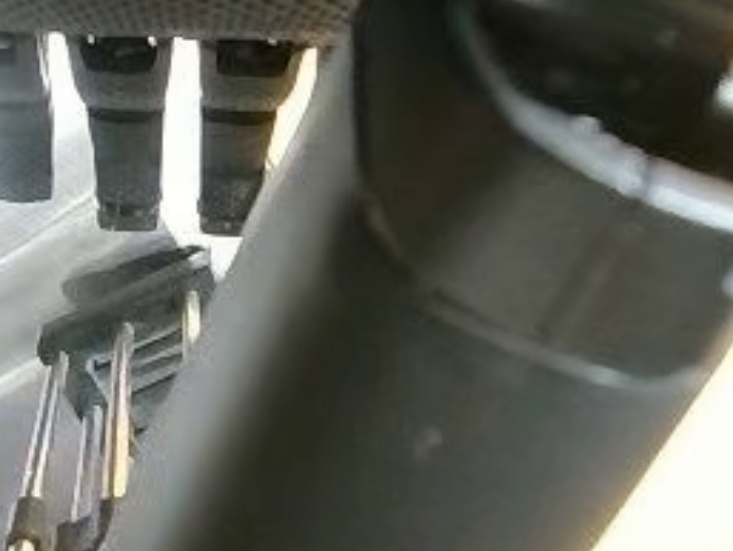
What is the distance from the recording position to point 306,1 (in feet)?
0.242

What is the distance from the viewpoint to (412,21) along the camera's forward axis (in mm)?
52

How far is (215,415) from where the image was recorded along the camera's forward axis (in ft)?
0.201

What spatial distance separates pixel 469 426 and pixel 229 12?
0.140ft

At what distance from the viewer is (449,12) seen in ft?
0.168

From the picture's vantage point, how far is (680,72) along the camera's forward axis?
5.8cm

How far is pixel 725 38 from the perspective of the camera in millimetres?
58

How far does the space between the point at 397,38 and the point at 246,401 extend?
25 mm

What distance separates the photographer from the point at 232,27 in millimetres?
81

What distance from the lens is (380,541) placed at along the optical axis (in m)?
0.058

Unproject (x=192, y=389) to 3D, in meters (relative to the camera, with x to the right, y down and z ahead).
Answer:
(-0.013, 0.009, 0.065)

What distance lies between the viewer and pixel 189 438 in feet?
0.208

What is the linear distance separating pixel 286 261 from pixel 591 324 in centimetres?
1.9

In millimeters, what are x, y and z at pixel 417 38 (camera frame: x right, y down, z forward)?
(3, -14, 52)

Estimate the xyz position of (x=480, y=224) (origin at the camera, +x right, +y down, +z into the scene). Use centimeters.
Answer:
(0.6, -0.3, 5.1)
